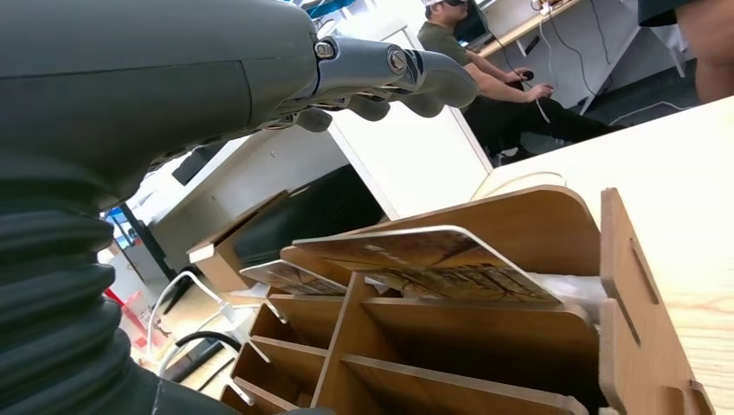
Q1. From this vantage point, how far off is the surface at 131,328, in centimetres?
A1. 72.1 centimetres

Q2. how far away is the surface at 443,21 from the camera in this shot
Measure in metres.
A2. 1.804 metres

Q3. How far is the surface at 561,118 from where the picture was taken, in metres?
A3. 1.727 metres

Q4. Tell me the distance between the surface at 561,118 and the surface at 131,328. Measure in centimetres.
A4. 181.8 centimetres

